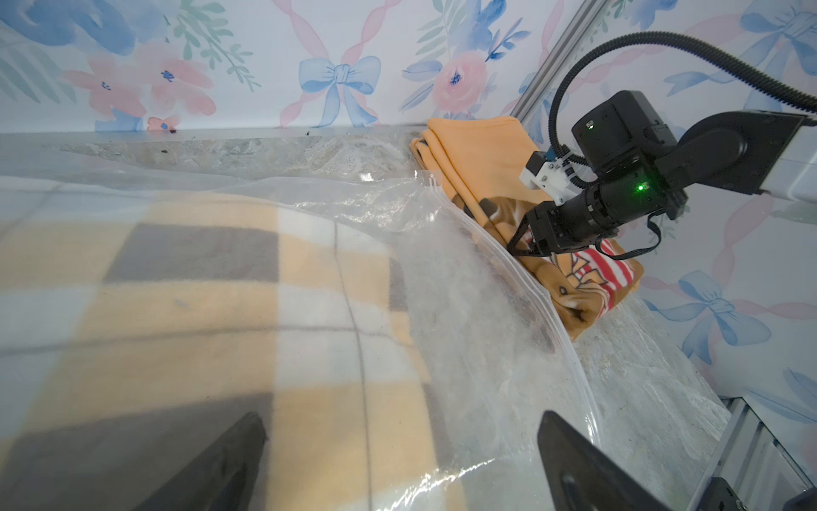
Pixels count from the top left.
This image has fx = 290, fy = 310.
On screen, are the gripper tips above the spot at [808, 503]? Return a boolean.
True.
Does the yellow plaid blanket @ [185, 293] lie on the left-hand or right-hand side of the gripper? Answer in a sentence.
The side of the gripper that the yellow plaid blanket @ [185, 293] is on is the left.
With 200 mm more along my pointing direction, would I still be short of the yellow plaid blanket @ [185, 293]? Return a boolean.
False
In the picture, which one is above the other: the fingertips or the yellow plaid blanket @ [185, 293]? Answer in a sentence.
The yellow plaid blanket @ [185, 293] appears above the fingertips in the picture.
